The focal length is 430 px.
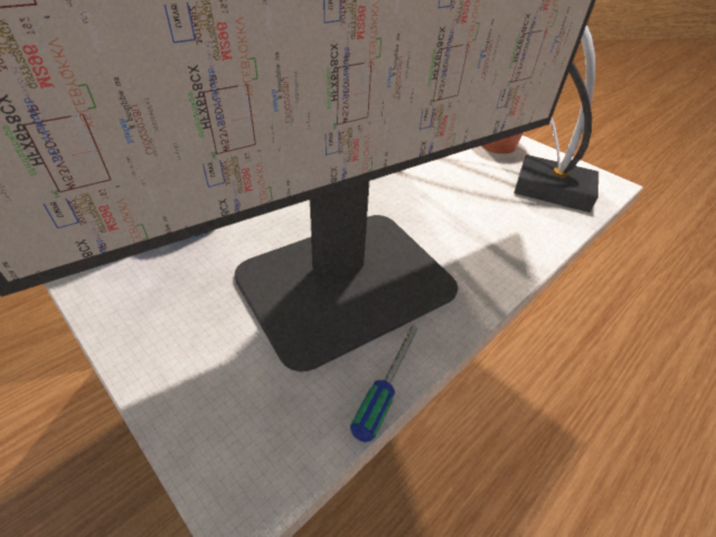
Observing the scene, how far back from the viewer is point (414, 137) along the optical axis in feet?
1.325

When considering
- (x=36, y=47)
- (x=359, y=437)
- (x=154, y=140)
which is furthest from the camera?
(x=359, y=437)

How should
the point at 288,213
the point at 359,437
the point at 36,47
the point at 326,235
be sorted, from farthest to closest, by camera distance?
the point at 288,213
the point at 326,235
the point at 359,437
the point at 36,47

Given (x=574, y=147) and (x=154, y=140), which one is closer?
(x=154, y=140)

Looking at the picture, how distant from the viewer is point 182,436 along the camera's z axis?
0.362 meters

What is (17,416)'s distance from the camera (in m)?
0.989

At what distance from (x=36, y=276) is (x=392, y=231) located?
0.375 meters

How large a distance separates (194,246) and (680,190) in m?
2.026

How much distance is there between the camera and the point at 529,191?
0.631m

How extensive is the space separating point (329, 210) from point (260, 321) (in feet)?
0.444

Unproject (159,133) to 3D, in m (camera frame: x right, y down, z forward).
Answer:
(-0.129, -0.088, 0.278)

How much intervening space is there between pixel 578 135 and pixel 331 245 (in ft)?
1.291

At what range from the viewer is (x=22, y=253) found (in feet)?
0.915

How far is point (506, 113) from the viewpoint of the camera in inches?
17.91

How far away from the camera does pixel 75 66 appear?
0.764ft

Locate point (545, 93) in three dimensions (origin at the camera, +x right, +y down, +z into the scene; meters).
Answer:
(0.206, -0.192, 0.470)

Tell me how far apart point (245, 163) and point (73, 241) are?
12.9cm

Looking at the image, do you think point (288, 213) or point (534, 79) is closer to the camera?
point (534, 79)

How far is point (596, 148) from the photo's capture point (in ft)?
6.652

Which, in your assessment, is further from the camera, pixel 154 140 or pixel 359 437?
pixel 359 437

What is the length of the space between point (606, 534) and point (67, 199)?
1.081 meters

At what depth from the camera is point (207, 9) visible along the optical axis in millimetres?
249

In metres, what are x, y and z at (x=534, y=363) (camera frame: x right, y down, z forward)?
(0.475, 0.255, 1.153)
